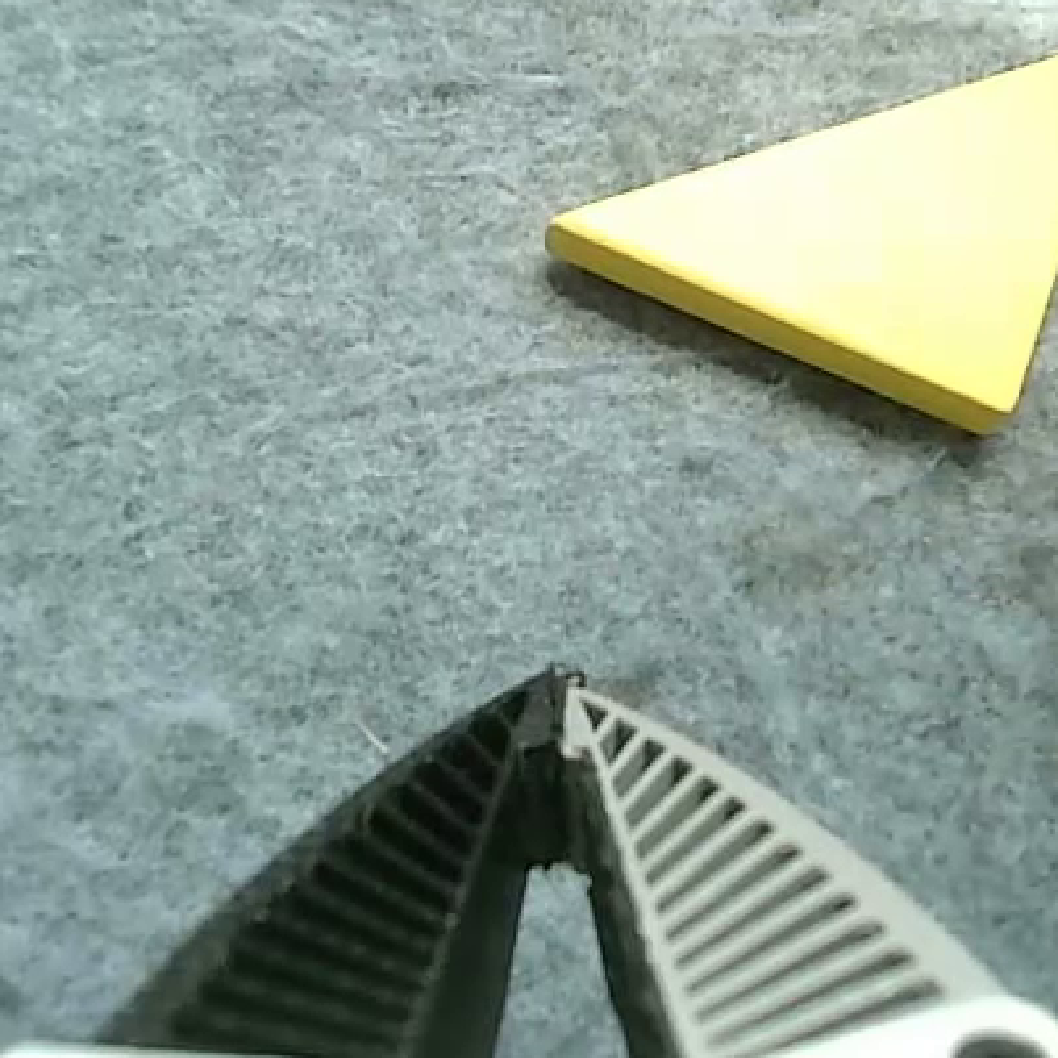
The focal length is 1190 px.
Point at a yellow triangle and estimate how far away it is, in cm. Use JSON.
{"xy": [893, 230], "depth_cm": 16.6}
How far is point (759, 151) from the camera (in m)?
0.17
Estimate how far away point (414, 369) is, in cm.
16.2
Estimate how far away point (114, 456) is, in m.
0.15
